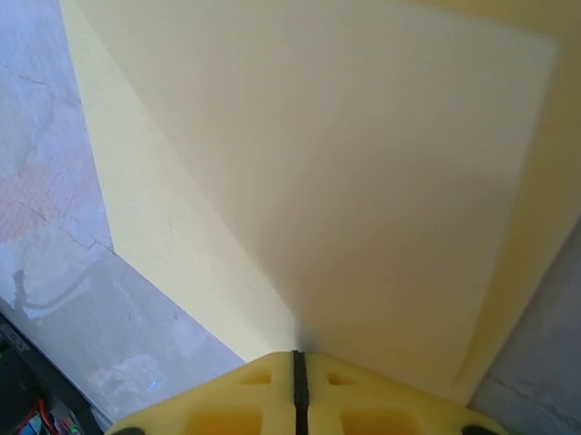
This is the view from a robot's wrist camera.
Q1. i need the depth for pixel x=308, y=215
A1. 7.3cm.

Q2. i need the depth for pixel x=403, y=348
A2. 7.3cm.

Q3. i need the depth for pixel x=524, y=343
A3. 5.8cm.

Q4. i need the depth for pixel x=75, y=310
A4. 20.8cm.

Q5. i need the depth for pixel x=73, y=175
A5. 13.2cm.

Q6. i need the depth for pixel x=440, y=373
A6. 7.0cm.

